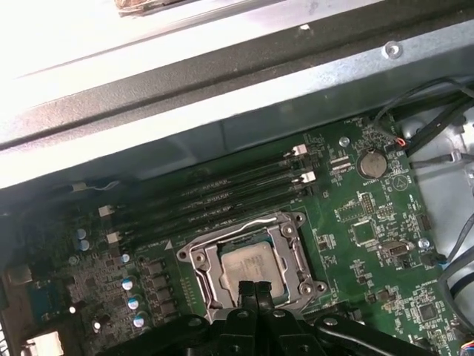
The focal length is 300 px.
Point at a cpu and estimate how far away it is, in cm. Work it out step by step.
Position in the image: (250, 268)
Opposite edges: (222, 283), (277, 267)
Apparent size = sqrt((277 - 222)^2 + (283 - 267)^2) = 57 px
Actual size ≈ 4.3 cm
Depth = focal length * actual size / apparent size = 300 * 4.3 / 57 = 22.6 cm
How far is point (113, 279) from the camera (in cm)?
22.4
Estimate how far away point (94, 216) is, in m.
0.226
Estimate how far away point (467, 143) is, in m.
0.243
